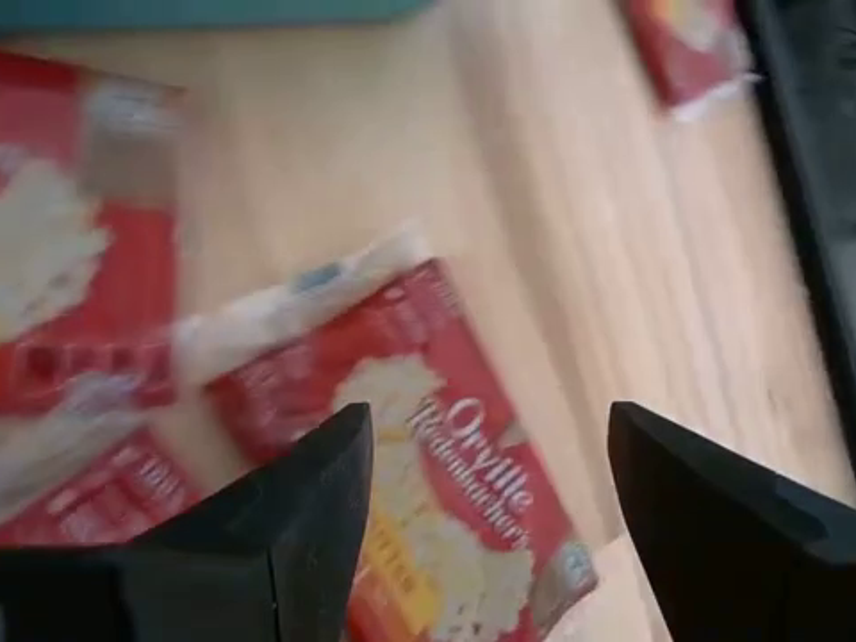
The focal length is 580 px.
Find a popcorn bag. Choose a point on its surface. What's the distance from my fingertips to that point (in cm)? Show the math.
Where the fingertips would meet: pixel (498, 422), depth: about 10.9 cm
Popcorn bag: pixel (25, 141), depth: about 16.9 cm
Forward = object depth - fingertip depth = 16.9 - 10.9 = 6.0 cm
Right of the fingertips: about -13.4 cm
Down from the fingertips: about -7.3 cm
Distance = sqrt(forward^2 + right^2 + down^2) = sqrt(6.0^2 + (-13.4)^2 + (-7.3)^2) = 16.4 cm
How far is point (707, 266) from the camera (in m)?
0.36
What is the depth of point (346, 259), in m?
0.22
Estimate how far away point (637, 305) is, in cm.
31.7
